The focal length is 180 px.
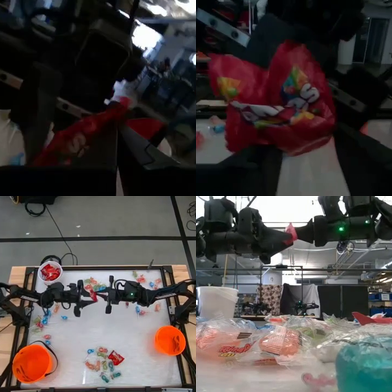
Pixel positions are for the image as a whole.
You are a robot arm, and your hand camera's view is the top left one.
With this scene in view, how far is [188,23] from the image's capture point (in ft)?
12.429

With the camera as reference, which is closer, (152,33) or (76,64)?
(76,64)

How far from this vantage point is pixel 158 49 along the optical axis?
13.112ft

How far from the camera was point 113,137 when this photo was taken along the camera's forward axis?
3.21 inches

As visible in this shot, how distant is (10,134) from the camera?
1.221 ft

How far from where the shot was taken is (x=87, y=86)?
168mm

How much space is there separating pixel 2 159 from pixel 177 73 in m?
4.093

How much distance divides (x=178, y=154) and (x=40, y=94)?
10.260 ft

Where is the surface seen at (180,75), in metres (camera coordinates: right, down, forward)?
(1.808, -0.482, 3.851)

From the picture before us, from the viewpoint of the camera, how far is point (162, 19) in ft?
12.794

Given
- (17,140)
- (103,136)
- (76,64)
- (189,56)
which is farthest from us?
(189,56)

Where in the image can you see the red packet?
[109, 116]

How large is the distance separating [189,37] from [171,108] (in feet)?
5.217

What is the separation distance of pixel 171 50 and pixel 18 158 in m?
4.191

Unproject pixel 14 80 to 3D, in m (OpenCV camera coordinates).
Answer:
(-0.071, -0.015, 0.152)

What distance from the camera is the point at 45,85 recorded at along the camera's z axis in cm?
11.6

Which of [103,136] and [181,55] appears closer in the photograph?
[103,136]

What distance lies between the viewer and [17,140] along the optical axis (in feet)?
1.213
